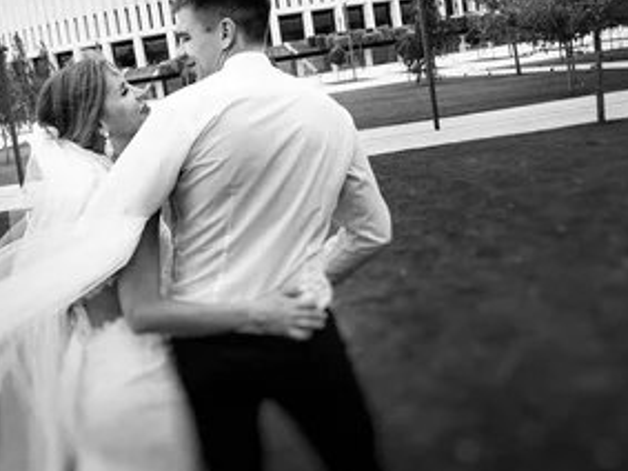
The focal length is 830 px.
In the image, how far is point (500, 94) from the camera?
2879 centimetres

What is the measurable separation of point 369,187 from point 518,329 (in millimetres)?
825

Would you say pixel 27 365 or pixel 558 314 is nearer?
pixel 558 314

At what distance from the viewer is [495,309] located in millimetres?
1902

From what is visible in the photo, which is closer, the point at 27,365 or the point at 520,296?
the point at 520,296

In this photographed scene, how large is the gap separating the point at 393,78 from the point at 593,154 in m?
59.0

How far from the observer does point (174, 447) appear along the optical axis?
233 centimetres

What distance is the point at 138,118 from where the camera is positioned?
4303 millimetres

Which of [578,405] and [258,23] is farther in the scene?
[258,23]

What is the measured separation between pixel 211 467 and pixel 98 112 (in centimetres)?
270

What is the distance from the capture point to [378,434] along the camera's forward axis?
2144mm

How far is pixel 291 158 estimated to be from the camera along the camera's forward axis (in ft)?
6.73

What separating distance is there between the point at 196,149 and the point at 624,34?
723 inches

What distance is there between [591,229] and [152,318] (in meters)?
1.03

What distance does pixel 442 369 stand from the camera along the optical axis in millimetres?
1958

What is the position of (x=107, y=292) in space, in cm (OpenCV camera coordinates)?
(-82, 22, 322)

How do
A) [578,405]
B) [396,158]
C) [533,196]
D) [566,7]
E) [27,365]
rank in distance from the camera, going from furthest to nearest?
[566,7] > [396,158] > [27,365] > [533,196] > [578,405]

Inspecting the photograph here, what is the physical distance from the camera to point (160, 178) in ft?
6.31

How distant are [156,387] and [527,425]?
1.20m

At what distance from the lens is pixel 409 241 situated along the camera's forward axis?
12.1ft

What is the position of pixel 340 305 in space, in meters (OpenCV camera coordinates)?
(0.09, 0.25, 3.03)

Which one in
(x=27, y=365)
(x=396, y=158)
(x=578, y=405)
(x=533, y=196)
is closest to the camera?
(x=578, y=405)

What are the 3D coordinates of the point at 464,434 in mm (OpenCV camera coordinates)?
(291, 387, 1712)
